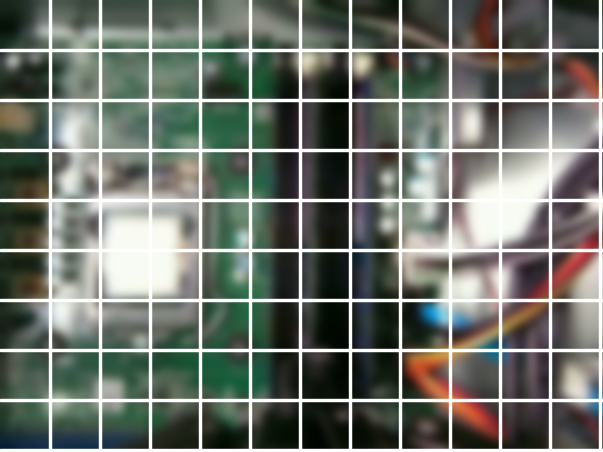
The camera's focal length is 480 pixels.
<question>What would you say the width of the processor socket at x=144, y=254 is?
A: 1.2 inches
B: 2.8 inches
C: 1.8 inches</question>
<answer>A: 1.2 inches</answer>
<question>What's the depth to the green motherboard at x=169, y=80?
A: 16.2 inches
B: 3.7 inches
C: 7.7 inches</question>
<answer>C: 7.7 inches</answer>
